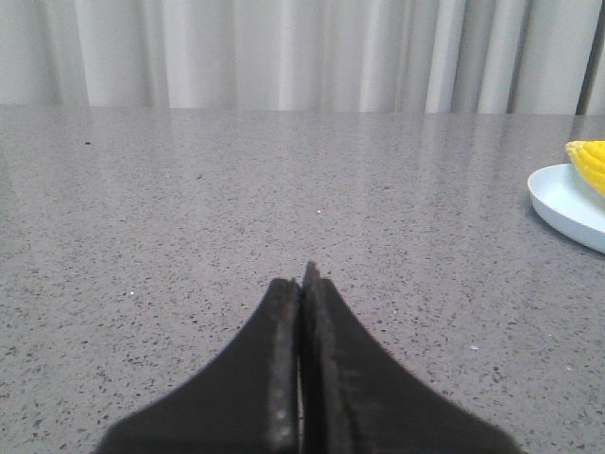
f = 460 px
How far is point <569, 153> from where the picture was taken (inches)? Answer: roughly 17.1 in
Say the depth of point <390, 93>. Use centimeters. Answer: roughly 76.1 cm
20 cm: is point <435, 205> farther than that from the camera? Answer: yes
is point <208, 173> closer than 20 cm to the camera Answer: no
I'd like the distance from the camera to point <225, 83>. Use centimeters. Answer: roughly 75.3 cm
